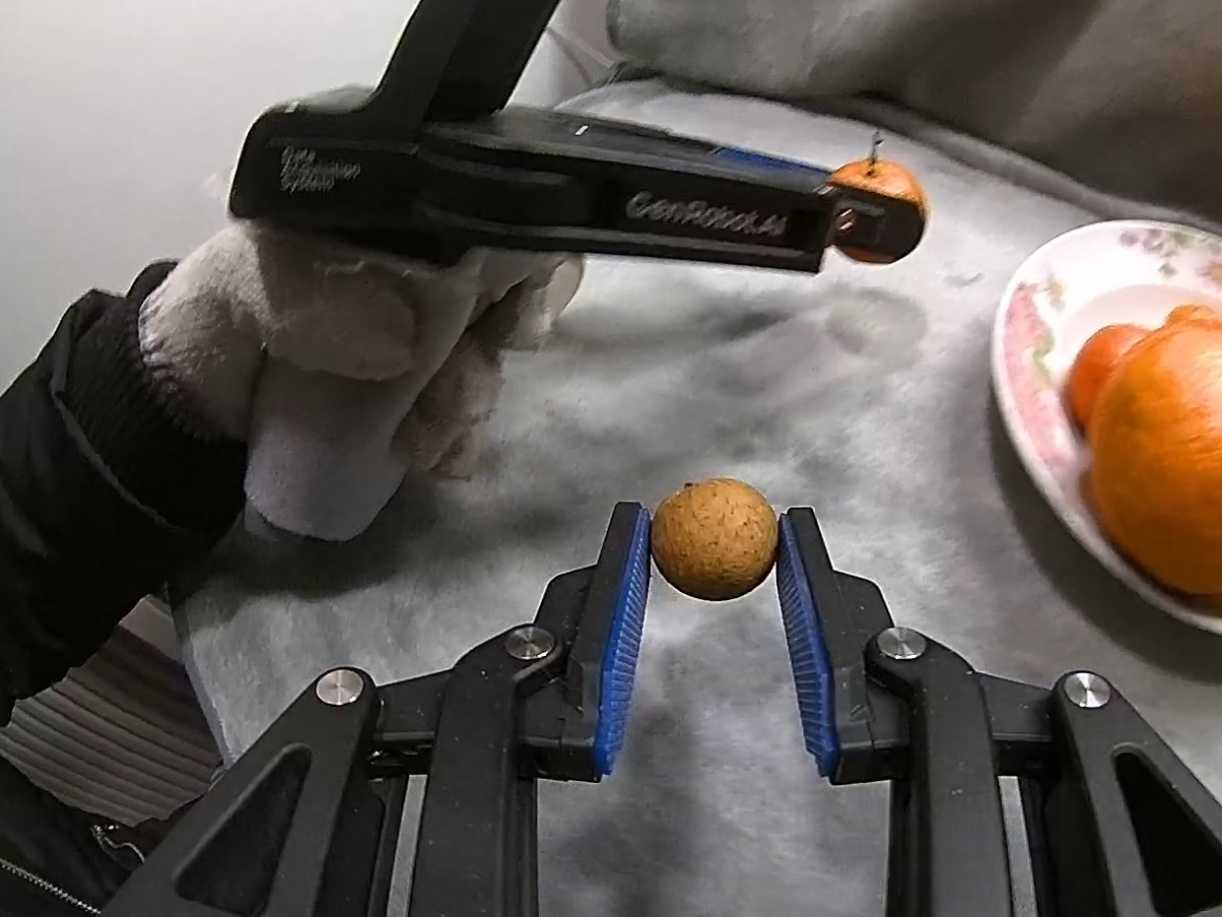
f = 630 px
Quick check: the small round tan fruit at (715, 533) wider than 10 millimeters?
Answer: Yes.
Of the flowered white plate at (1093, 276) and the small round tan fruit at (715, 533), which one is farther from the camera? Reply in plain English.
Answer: The more distant is the flowered white plate.
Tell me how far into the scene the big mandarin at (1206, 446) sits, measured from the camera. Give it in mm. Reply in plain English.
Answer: Approximately 99 millimeters.
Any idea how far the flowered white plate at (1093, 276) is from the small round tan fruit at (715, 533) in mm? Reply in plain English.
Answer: Around 188 millimeters.
